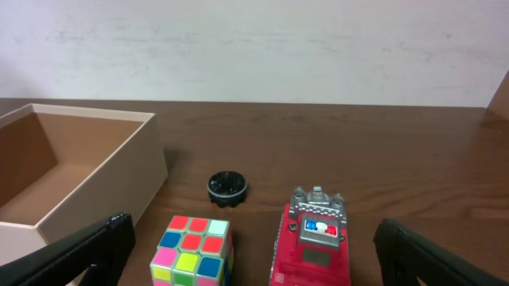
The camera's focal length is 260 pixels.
Prompt: Estimate the left/right move needed to align the gripper with the cap at x=228, y=187.
Response: 1.3 in to the left.

Prompt: How far off is the cube at x=191, y=250 from whoever took this picture?
Response: 8.3 in.

Prompt: Tell me the sideways distance I'd have to cover to line up with the cube at x=191, y=250.
Response: 2.0 in to the left.

Prompt: How much farther forward along the approach axis is the cap at x=228, y=187 than the fingertips?
Response: 8.3 in.

